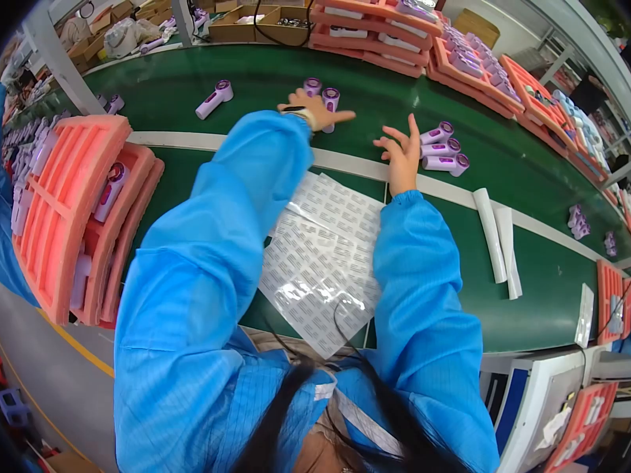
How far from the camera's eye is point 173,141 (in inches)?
16.94

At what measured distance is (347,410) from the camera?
0.199 metres

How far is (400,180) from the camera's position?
1.203ft

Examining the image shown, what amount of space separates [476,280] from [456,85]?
0.559 meters

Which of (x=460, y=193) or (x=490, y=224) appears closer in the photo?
(x=490, y=224)

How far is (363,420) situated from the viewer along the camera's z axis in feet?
0.584

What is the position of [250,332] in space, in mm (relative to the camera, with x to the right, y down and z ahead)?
(-134, 195, 460)

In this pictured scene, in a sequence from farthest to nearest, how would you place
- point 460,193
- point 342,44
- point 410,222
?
point 342,44, point 460,193, point 410,222

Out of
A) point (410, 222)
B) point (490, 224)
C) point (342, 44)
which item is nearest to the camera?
point (410, 222)

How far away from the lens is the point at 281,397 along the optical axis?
16.2 cm

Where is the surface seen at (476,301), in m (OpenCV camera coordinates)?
(0.306, 0.124, 0.378)

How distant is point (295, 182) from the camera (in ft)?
1.152

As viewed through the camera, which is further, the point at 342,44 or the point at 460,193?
the point at 342,44

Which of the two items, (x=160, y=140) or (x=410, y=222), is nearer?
(x=410, y=222)

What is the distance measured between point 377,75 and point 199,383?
2.445 feet

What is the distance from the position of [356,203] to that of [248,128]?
0.694ft

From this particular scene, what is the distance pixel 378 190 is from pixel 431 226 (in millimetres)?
123

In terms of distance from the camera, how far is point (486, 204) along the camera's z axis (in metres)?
0.406

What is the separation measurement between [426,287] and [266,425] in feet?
0.797

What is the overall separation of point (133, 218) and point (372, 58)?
0.679 m

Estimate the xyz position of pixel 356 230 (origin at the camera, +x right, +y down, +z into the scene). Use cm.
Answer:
(6.7, -1.1, 39.6)

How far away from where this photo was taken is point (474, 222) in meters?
0.424

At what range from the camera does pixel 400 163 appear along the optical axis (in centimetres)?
36.1
